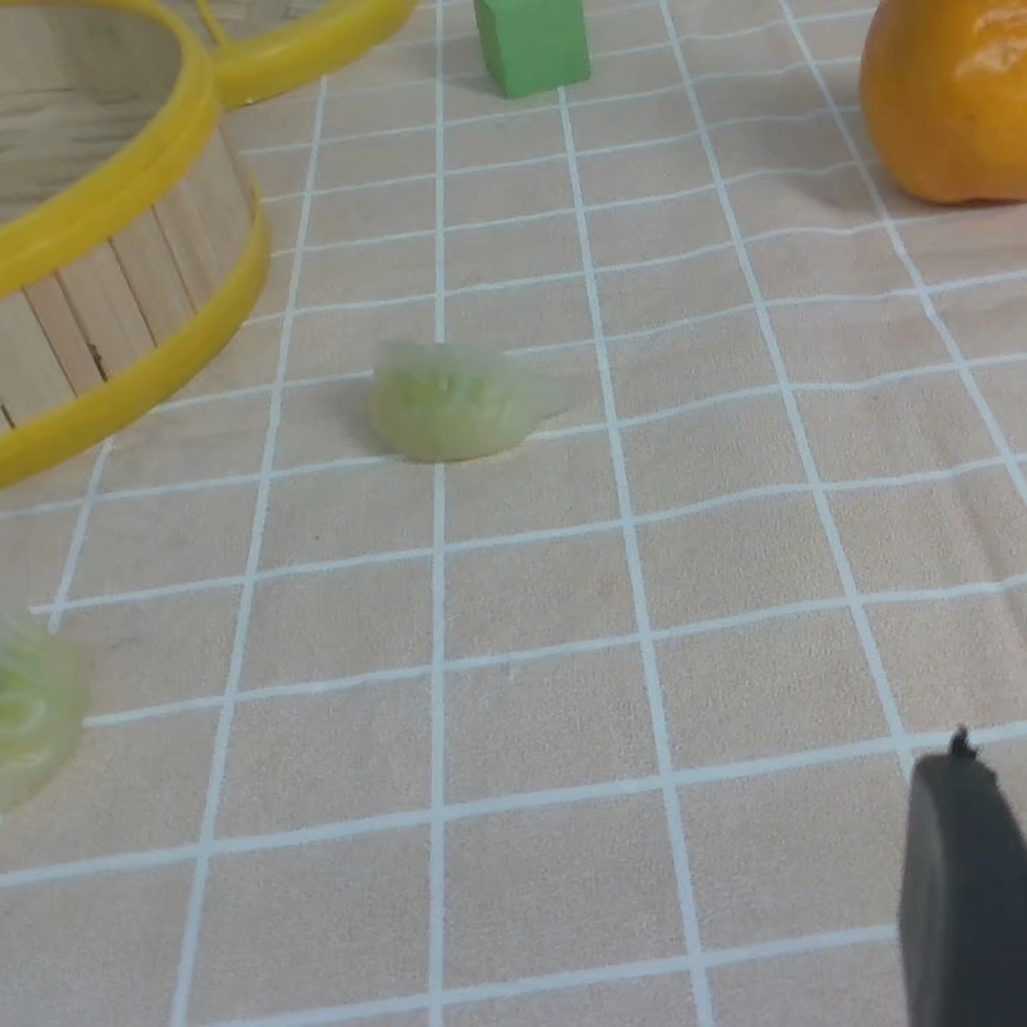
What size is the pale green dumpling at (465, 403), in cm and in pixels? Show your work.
Actual size ≈ 5.3 cm
Endpoints: (368, 400), (563, 407)
Size in pixels = √((563 − 368)² + (407 − 400)²) = 195 px
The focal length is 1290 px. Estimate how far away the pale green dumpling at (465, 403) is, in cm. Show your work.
Depth = focal length × actual size ÷ size in pixels = 1290 × 5.3 ÷ 195 = 35.1 cm
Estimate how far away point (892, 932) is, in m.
0.24
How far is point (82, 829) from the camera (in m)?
0.28
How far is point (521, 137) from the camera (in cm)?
47.9
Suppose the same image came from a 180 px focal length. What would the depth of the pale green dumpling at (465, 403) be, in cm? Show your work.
Depth = focal length × actual size ÷ size in pixels = 180 × 5.3 ÷ 195 = 4.9 cm
